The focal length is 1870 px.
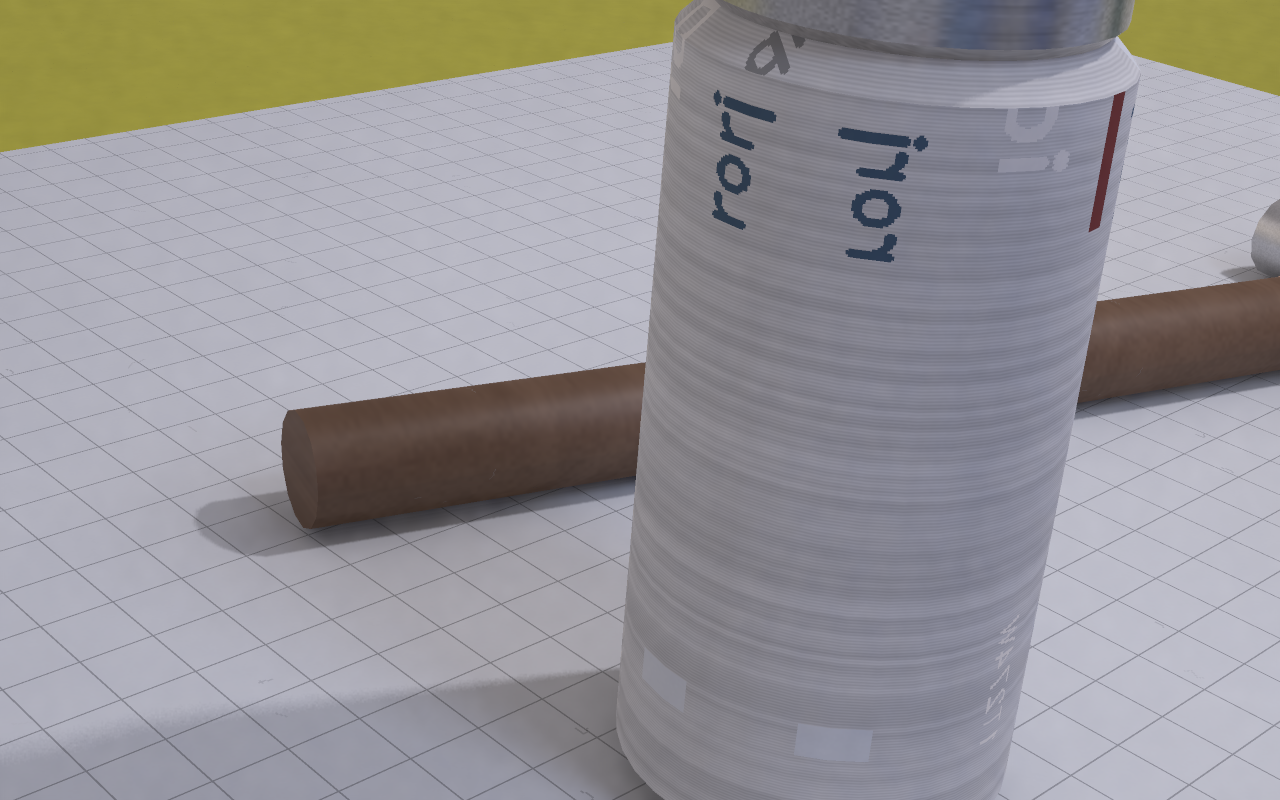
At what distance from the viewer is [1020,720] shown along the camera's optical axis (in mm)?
343

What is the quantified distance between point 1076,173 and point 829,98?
37 mm

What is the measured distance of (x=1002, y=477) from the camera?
27.1 cm

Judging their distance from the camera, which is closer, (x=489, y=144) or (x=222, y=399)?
(x=222, y=399)

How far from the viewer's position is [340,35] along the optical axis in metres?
3.753

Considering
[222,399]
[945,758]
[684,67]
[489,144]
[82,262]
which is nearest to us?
[684,67]

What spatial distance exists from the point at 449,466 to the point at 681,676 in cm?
10.6

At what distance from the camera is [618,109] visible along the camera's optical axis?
0.681m

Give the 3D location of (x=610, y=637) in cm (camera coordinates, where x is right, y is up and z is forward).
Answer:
(-0.6, -4.5, 35.8)

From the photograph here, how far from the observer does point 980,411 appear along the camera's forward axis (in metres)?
0.264

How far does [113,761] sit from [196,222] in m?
0.261

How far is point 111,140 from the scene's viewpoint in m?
0.605

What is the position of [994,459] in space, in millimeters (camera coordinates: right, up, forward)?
(51, -9, 269)

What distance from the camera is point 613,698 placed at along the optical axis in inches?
13.35

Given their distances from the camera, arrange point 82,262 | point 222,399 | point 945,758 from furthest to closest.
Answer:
1. point 82,262
2. point 222,399
3. point 945,758

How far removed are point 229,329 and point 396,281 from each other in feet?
0.182

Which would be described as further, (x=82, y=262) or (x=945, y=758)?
(x=82, y=262)

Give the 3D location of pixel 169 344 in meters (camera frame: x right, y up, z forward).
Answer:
(-0.117, 0.014, 0.464)

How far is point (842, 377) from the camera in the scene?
26.0 cm

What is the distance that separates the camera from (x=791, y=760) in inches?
11.30

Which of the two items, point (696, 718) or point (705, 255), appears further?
point (696, 718)

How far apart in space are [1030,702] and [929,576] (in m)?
0.086

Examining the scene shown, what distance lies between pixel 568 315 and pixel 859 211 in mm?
256
